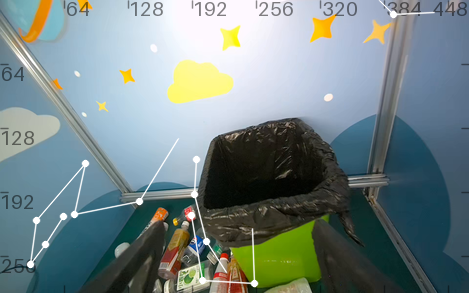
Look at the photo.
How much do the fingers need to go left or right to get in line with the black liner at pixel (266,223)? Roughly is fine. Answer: My estimate is 0.06m to the right.
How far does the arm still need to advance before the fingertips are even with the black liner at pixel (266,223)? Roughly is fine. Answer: 0.14m from the fingertips.
